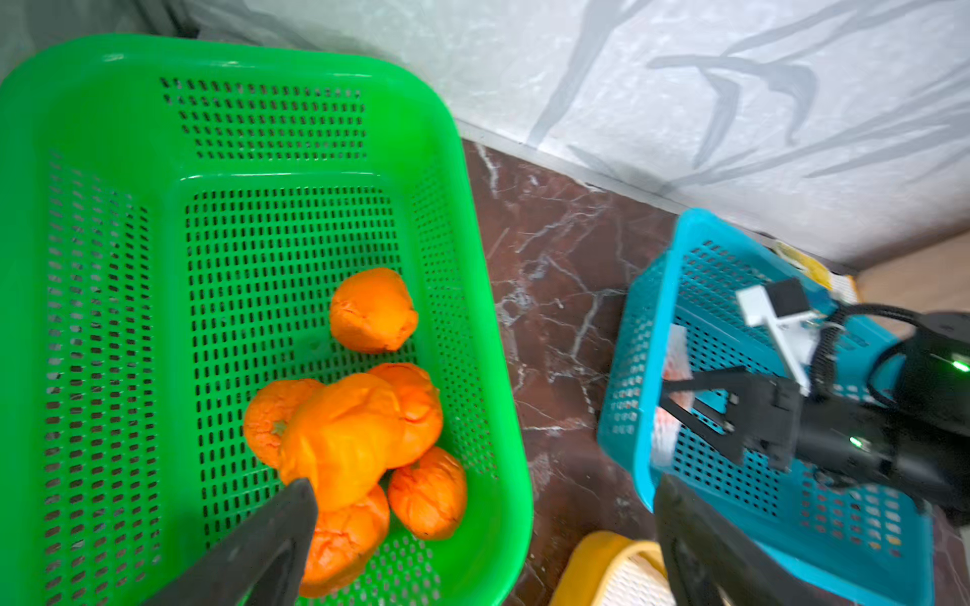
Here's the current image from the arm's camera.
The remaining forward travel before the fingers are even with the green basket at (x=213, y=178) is 245mm.
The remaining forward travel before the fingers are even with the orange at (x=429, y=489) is 97mm.
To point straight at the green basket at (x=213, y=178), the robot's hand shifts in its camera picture up.
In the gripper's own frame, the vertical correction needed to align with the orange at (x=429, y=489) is 133mm down.
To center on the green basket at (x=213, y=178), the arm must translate left.
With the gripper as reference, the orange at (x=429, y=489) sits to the left.
